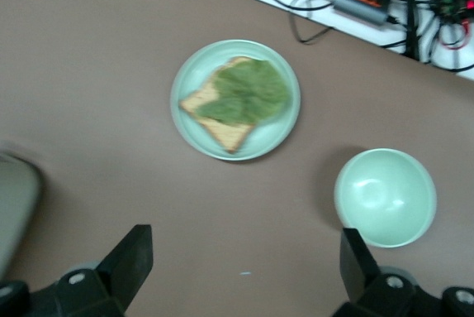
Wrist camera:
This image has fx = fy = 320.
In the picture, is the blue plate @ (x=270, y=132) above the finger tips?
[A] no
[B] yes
B
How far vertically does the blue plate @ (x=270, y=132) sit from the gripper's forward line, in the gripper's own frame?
Up by 1.7 centimeters
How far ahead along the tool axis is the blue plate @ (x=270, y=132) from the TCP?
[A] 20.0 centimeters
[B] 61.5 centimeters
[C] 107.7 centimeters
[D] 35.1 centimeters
D
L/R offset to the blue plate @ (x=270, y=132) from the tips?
Right by 1.5 centimeters
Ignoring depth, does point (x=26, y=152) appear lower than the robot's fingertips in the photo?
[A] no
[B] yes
A
